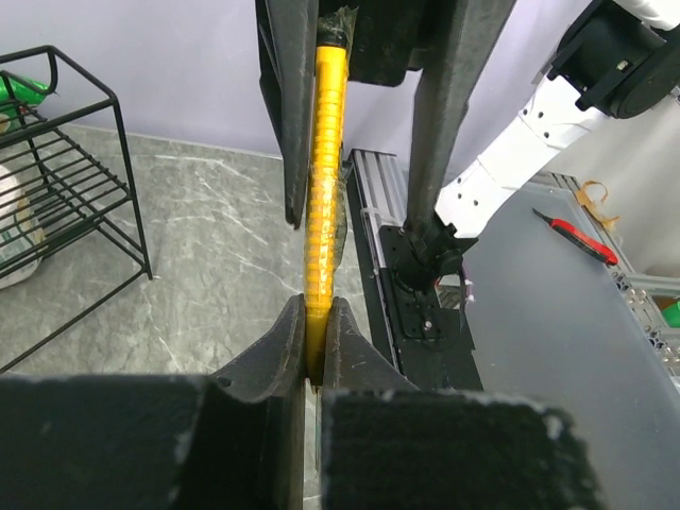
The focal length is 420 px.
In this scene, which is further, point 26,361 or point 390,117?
point 390,117

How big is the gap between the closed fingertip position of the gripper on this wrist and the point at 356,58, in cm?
10.0

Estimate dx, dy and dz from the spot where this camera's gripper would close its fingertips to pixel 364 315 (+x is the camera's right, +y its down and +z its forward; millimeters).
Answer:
(43, 62, 432)

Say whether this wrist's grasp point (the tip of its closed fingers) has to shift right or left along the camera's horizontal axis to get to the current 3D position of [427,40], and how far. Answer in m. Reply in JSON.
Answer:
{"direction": "right", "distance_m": 0.040}

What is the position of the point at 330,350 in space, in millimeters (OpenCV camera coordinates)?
(-2, 21, 96)

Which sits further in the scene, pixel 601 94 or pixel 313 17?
pixel 601 94

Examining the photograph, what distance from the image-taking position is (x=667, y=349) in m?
0.725

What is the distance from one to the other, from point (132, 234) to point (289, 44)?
19.65 inches

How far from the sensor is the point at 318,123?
126 mm

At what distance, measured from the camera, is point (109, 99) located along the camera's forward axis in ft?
1.029

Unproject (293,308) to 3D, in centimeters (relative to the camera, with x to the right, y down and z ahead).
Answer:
(-1.4, 1.6, 12.7)

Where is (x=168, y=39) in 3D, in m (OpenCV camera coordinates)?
(-0.239, -0.305, 0.577)

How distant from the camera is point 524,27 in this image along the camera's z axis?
0.650 metres

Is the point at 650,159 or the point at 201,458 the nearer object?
the point at 201,458

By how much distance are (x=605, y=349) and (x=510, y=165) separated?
43.0 centimetres

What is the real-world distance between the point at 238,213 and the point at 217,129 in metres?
0.181

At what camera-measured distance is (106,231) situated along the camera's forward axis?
1.751 ft

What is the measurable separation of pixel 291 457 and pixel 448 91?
105 millimetres

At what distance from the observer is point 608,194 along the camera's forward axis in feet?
3.460

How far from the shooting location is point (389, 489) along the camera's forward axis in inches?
1.15

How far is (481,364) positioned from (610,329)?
30.1 centimetres

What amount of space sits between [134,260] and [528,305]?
0.602 meters

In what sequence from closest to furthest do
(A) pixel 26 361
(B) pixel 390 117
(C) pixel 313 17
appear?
1. (C) pixel 313 17
2. (A) pixel 26 361
3. (B) pixel 390 117

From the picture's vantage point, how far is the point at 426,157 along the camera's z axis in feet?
0.417

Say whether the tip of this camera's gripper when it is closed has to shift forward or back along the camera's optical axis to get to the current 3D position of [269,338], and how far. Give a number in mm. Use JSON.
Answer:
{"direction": "back", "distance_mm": 47}

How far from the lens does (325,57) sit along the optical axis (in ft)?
0.408

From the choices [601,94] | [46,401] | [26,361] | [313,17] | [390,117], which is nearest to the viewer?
[46,401]
